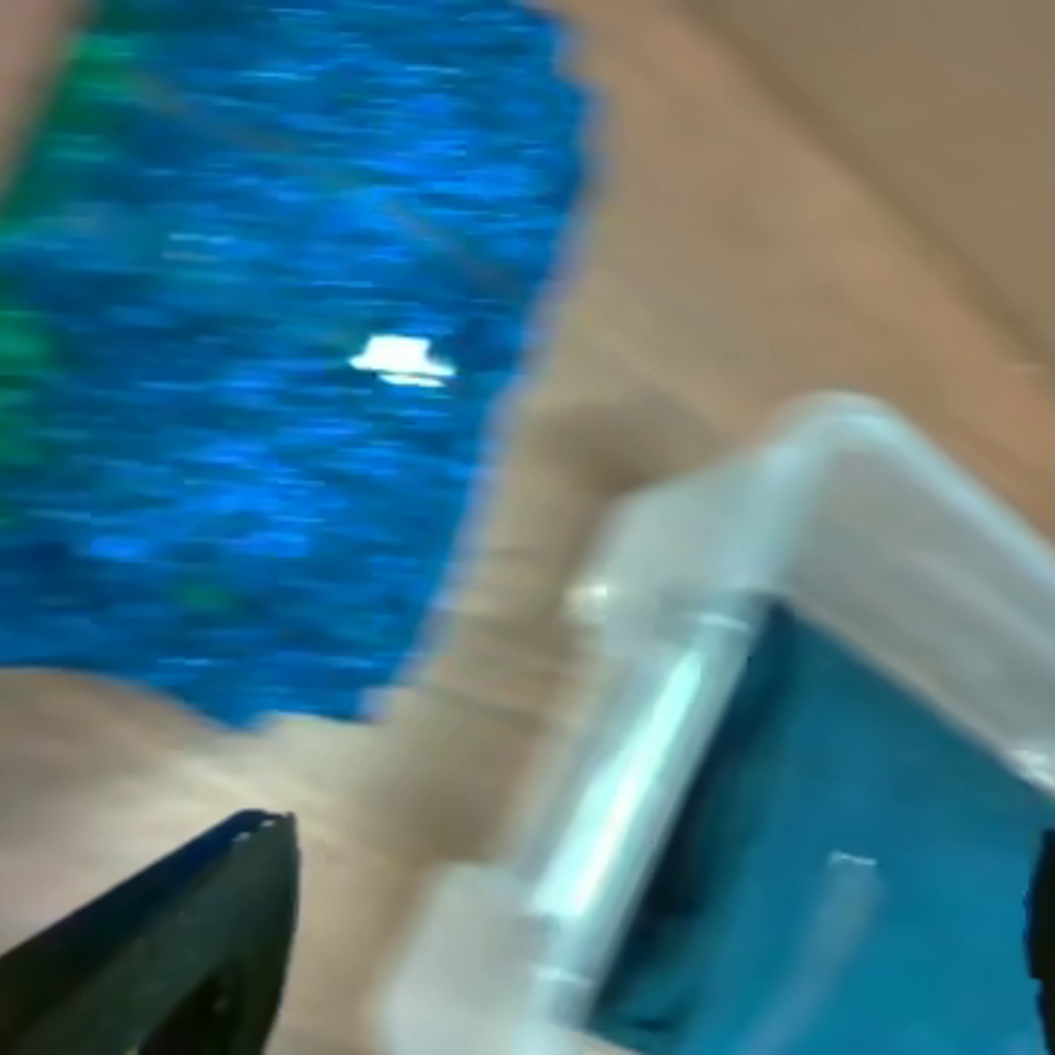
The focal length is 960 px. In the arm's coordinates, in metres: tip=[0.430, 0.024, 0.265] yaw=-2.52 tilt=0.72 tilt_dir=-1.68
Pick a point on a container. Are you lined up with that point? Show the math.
Container: pixel (833, 523)
Going straight down, the gripper lands at: (265, 667)
Error right in the picture ≈ 0.197 m
Error up in the picture ≈ 0.053 m
Picture right, in the arm's axes = (cos(yaw), sin(yaw)) = (cos(-2.52), sin(-2.52)) = (-0.813, -0.582)
Picture up, in the arm's axes = (-sin(yaw), cos(yaw)) = (0.582, -0.813)
Move = error right * picture right + error up * picture up = 0.197 * (-0.813, -0.582) + 0.053 * (0.582, -0.813) = (-0.129, -0.158) m
Target = tip + move = (0.430, 0.024) + (-0.129, -0.158) = (0.301, -0.134) m
Length of the move = sqrt((-0.129)^2 + (-0.158)^2) = 0.204 m
Lined up (within 0.02 m)? 0.204 >= 0.02, so no
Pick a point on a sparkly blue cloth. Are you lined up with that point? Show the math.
Sparkly blue cloth: pixel (265, 274)
Going straight down, the gripper lands at: (265, 667)
Error right in the picture ≈ -0.006 m
Error up in the picture ≈ 0.127 m
Picture right, in the arm's axes = (cos(yaw), sin(yaw)) = (cos(-2.52), sin(-2.52)) = (-0.813, -0.582)
Picture up, in the arm's axes = (-sin(yaw), cos(yaw)) = (0.582, -0.813)
Move = error right * picture right + error up * picture up = -0.006 * (-0.813, -0.582) + 0.127 * (0.582, -0.813) = (0.079, -0.100) m
Target = tip + move = (0.430, 0.024) + (0.079, -0.100) = (0.509, -0.076) m
Length of the move = sqrt(0.079^2 + (-0.100)^2) = 0.127 m
Lined up (within 0.02 m)? 0.127 >= 0.02, so no
